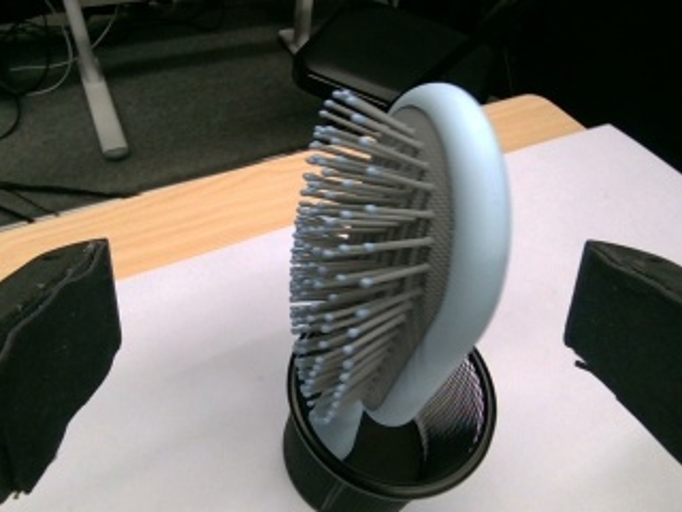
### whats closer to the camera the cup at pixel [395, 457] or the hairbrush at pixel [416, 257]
Of the hairbrush at pixel [416, 257] and the cup at pixel [395, 457], the one nearer the lens is the hairbrush.

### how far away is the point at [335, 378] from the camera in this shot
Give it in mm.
The depth at the point at [335, 378] is 133 millimeters.

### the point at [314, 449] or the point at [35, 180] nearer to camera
The point at [314, 449] and the point at [35, 180] differ in depth, and the closer of them is the point at [314, 449].

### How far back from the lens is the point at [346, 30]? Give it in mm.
The z-distance from the camera to the point at [346, 30] is 1005 millimeters.

